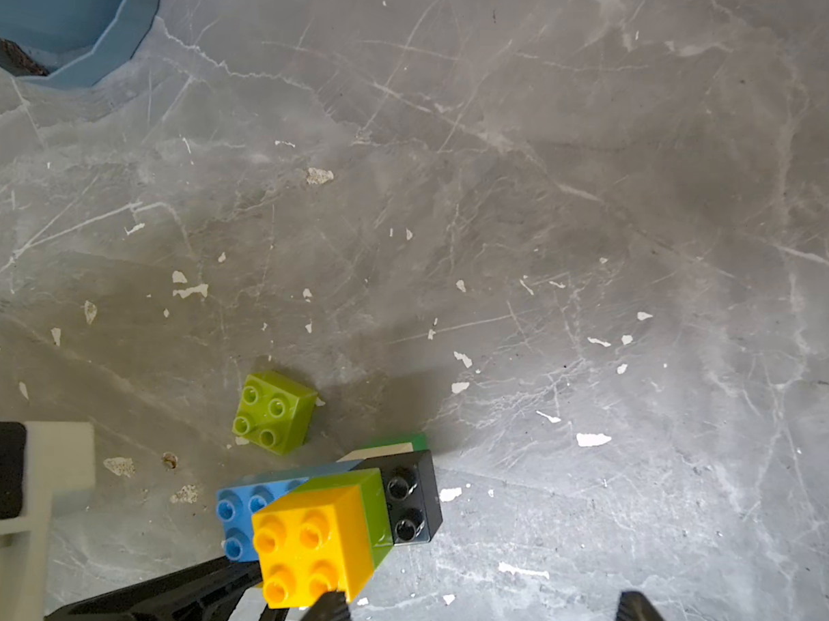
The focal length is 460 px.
Which is nearer the left edge of the frame, the long blue brick at pixel [237, 510] or the black brick at pixel [413, 504]? The long blue brick
If the image were rotated by four quarter turns, would the long blue brick at pixel [237, 510] sit on the left or right? Left
